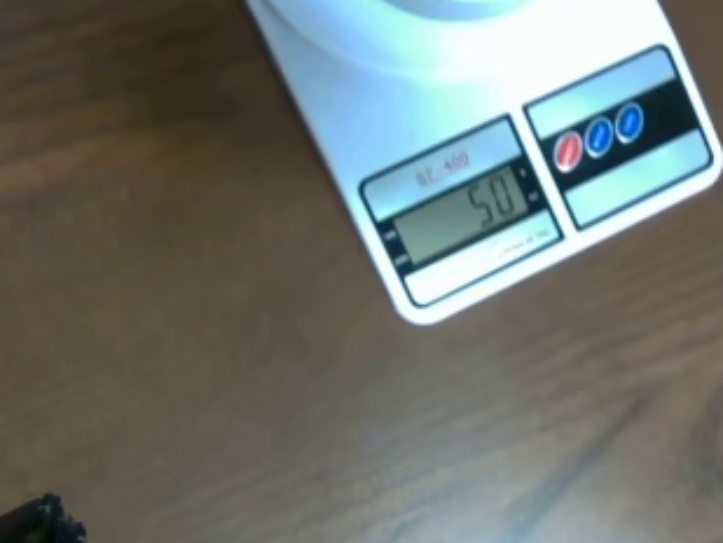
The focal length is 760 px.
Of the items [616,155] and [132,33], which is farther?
[132,33]

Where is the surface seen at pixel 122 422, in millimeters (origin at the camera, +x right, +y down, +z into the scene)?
(-93, 60, 310)

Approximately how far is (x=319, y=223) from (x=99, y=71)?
10.8 cm

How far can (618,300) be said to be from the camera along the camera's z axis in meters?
0.316

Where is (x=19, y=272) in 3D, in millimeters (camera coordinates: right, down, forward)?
(-134, 1, 315)

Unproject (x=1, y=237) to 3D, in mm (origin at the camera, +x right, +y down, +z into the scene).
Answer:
(-141, -13, 316)

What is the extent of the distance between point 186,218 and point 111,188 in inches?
1.26

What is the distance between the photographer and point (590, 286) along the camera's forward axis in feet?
1.037

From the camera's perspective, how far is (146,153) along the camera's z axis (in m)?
0.320

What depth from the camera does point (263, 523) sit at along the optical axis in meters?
0.307

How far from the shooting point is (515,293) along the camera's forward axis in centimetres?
31.6

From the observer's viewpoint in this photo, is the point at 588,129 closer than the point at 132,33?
Yes

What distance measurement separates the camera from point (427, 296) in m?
0.298

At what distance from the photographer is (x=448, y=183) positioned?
0.299 metres

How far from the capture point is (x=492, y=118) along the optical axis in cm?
30.0

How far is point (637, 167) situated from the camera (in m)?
0.303

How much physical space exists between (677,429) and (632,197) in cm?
10.1

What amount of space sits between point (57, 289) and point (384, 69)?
0.156m

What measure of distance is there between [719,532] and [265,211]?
9.22 inches

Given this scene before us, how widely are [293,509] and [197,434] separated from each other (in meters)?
0.049
